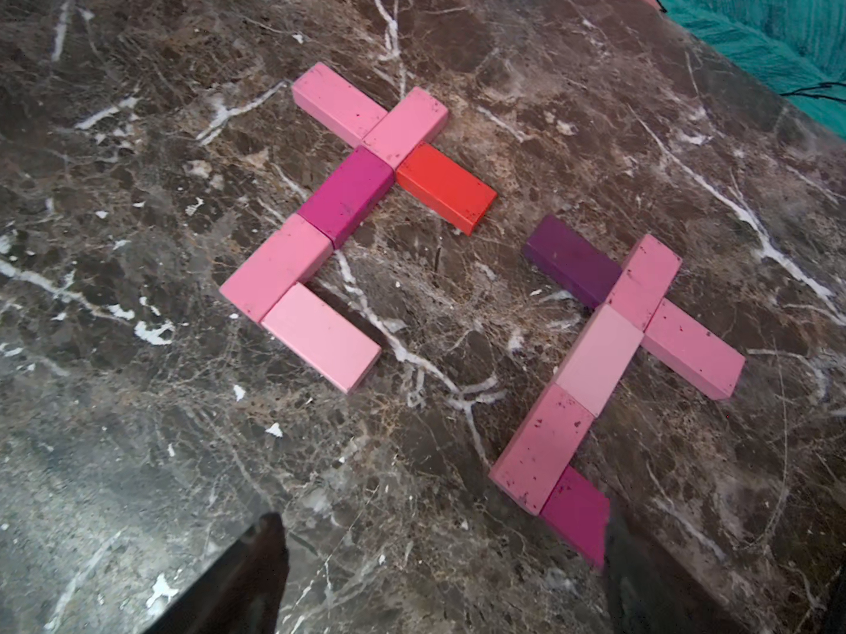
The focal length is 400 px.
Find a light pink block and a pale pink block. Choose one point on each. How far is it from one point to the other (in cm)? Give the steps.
Light pink block: pixel (594, 364), depth ≈ 23.4 cm
Pale pink block: pixel (311, 328), depth ≈ 21.9 cm
Offset across the image ≈ 16.3 cm
Depth offset = 23.4 - 21.9 = 1.5 cm
Straight-line distance = √(offset across the image² + depth offset²) = √(16.3² + 1.5²) = 16.4 cm
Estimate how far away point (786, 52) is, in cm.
36.0
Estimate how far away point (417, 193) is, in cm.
26.3
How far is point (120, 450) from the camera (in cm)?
20.2
